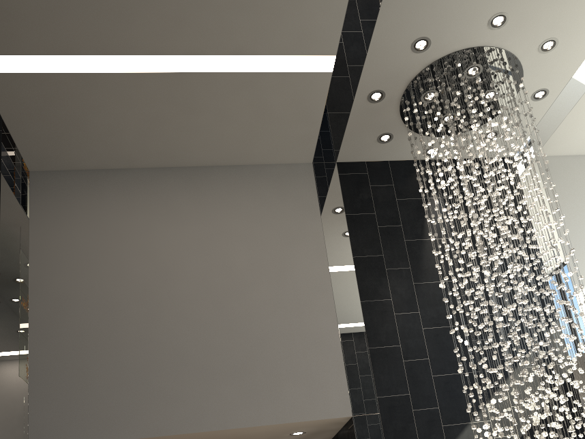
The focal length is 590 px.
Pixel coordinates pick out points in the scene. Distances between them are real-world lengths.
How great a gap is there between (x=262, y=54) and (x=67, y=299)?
3117 mm

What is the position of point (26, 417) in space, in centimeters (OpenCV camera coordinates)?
(-259, 189, 551)

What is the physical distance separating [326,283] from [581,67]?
347cm

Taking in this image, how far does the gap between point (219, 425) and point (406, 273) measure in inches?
109

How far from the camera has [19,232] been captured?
258 inches

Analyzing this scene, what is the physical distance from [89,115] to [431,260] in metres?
3.98

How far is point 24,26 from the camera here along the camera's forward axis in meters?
5.42

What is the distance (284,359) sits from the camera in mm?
6104

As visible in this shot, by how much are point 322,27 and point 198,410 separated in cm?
376

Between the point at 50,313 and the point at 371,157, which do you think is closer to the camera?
the point at 50,313

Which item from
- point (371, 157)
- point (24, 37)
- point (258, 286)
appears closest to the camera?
point (24, 37)

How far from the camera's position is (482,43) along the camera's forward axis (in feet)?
20.3

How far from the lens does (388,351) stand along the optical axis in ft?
20.6

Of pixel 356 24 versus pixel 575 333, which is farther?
pixel 575 333

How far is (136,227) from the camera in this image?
22.1 ft

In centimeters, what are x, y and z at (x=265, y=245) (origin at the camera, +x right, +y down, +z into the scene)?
(-31, 30, 680)

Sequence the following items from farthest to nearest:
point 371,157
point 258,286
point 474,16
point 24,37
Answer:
point 371,157, point 258,286, point 474,16, point 24,37

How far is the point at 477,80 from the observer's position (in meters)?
6.06

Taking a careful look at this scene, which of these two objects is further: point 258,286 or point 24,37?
point 258,286

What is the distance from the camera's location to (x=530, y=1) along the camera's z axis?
19.2 feet

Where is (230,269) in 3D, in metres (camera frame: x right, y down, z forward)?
(-0.68, 0.55, 6.59)

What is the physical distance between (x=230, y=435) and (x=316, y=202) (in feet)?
9.48

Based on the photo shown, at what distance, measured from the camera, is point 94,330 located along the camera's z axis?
6.05m
